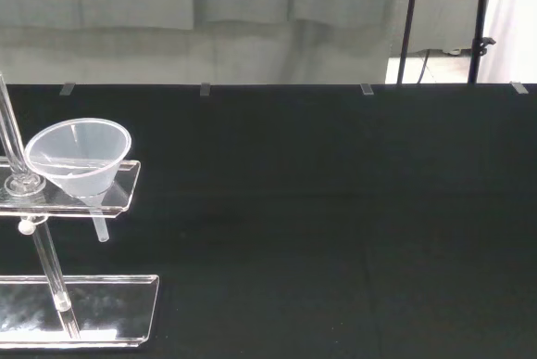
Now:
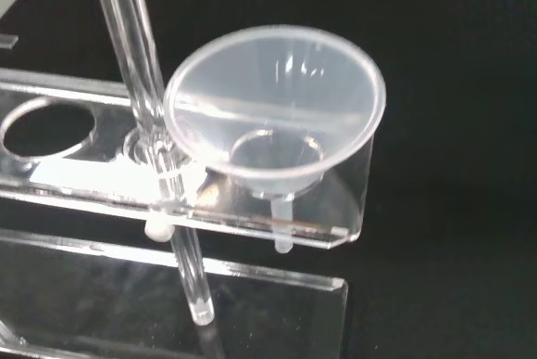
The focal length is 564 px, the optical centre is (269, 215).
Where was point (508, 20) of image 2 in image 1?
[268, 122]
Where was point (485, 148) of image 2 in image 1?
[249, 196]
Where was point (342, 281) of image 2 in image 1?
[156, 276]
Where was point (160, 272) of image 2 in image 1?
[33, 286]
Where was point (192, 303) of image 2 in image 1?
[54, 295]
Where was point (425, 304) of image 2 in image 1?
[207, 283]
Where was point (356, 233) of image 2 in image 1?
[126, 208]
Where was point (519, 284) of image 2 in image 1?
[263, 265]
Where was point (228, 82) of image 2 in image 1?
[59, 147]
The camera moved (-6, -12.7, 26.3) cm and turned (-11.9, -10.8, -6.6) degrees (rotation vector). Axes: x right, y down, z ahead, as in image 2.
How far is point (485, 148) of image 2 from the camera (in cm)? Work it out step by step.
In image 1: (249, 196)
Lens distortion: small
Without the rotation = (249, 196) rotated by (11.9, 10.8, 6.6) degrees = (367, 79)
Parallax in x = 367 - 485 = -118 px
Pixels from centre = 367 - 269 = 98 px
Depth = (focal length × move right - pixels from centre × move ahead) / parallax = (564 × (-6) - 98 × 26.3) / (-118) = (-3384 - 2577.4) / (-118) = -5961.4 / (-118) = 50.5 cm
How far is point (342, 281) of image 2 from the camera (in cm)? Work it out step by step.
In image 1: (156, 276)
Lens distortion: small
Without the rotation = (156, 276) rotated by (11.9, 10.8, 6.6) degrees = (264, 151)
Parallax in y = 151 - 281 = -130 px
Pixels from centre = 151 - 215 = -64 px
Depth = (focal length × move down - pixels from centre × move ahead) / parallax = (564 × (-12.7) - (-64) × 26.3) / (-130) = (-7162.8 - (-1683.2)) / (-130) = -5479.6 / (-130) = 42.2 cm
